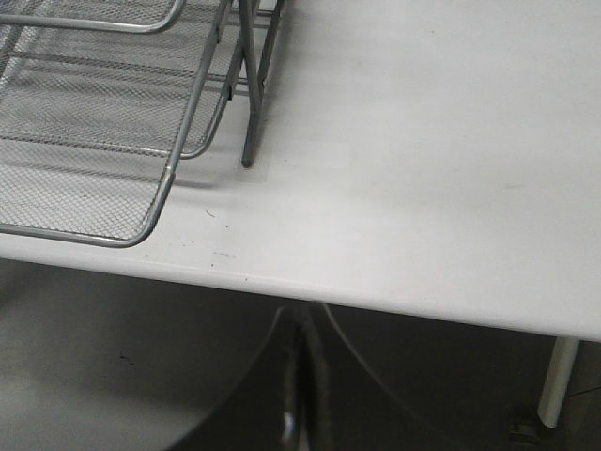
Q: the depth at the surface at (306, 365)?
A: 8.7 cm.
Q: closer to camera: the surface at (553, 418) or the surface at (442, 107)?
A: The surface at (442, 107).
Q: Estimate the distance from the camera to the surface at (540, 404).
A: 93.3 cm.
Q: Let me know whether the surface at (485, 139) is farther from the camera than 21 cm.
A: Yes.
Q: Which sits further from the lens, the surface at (423, 22) or the surface at (465, 414)?
A: The surface at (465, 414).
Q: How far off is the surface at (540, 404) from the surface at (306, 365)?
A: 103.6 cm.
Q: Not the pixel distance, the real one: how far is the surface at (423, 22) from the surface at (485, 139)?
A: 16.8 cm.
